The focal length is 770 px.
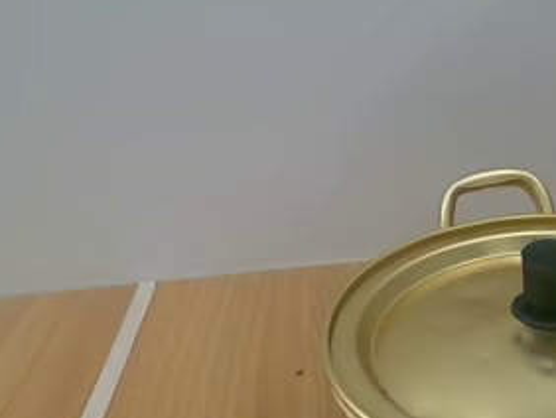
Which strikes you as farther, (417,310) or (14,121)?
(14,121)

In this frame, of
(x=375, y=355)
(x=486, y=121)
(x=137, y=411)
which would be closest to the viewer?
(x=375, y=355)

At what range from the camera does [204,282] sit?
0.502 metres

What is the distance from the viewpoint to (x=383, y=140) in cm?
45.8

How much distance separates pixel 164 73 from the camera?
45.0 cm

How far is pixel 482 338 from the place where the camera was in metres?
0.263

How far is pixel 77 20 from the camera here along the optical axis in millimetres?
441

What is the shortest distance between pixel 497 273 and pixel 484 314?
4.7 cm

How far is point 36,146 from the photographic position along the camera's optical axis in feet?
1.565

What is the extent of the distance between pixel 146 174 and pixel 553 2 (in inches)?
9.98

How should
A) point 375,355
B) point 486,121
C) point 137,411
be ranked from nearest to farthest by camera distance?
point 375,355, point 137,411, point 486,121

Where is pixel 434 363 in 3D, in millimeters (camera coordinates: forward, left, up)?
(261, -55, -54)

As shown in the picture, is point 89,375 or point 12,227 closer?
point 89,375

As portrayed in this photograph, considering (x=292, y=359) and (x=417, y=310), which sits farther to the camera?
(x=292, y=359)

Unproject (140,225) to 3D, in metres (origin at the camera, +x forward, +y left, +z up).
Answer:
(0.496, 0.086, -0.012)

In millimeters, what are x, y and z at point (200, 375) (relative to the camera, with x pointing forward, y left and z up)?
(405, 41, -89)

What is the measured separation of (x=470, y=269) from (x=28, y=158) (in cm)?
28.4

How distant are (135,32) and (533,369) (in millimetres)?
296

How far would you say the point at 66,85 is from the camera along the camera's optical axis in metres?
0.458

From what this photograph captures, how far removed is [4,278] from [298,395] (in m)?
0.244

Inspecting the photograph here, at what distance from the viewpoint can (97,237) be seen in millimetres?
502

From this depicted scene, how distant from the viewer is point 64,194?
49.0 centimetres

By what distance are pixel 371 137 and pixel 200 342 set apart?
156mm
